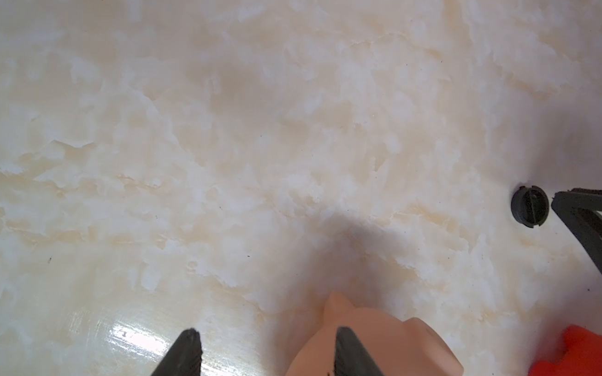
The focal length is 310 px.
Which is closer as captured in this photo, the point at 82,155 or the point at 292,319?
the point at 82,155

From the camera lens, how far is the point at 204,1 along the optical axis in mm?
222

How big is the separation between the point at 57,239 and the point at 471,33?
37.0 cm

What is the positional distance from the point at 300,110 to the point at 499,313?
24.4cm

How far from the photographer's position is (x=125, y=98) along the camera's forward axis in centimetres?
20.6

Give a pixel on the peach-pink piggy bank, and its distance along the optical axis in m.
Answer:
(416, 368), 0.178 m

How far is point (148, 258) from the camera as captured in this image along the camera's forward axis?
21.4 centimetres

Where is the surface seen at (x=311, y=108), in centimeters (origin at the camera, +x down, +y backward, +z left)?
(-6.0, -24.9, -0.7)

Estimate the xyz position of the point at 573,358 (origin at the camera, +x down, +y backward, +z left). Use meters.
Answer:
(0.133, -0.297, -0.224)

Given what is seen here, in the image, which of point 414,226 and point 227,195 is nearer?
point 227,195

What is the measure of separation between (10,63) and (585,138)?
1.609 ft

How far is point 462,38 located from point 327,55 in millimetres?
128

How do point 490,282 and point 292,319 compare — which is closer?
point 292,319

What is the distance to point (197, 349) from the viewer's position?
0.092 metres

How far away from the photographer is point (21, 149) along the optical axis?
18.7 cm

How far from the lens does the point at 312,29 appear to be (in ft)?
0.814

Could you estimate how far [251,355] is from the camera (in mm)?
237

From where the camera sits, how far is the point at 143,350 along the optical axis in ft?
0.702
